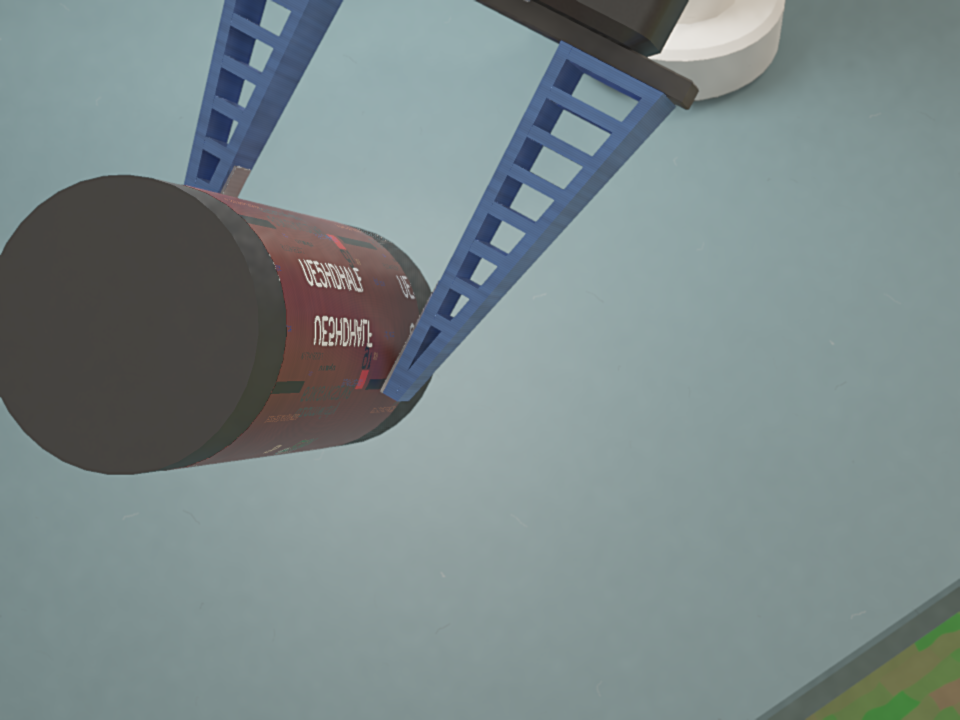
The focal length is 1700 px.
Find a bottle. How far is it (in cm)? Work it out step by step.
Pixel: (197, 327)
Edges: (216, 193), (216, 463)
Span in the image = 463 - 193 = 270 px
Real span: about 5.6 cm
Depth = focal length * real span / span in the image = 1700 * 5.6 / 270 = 35.3 cm
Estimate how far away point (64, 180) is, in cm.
86.5
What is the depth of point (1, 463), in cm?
74.7
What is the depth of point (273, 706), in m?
0.667
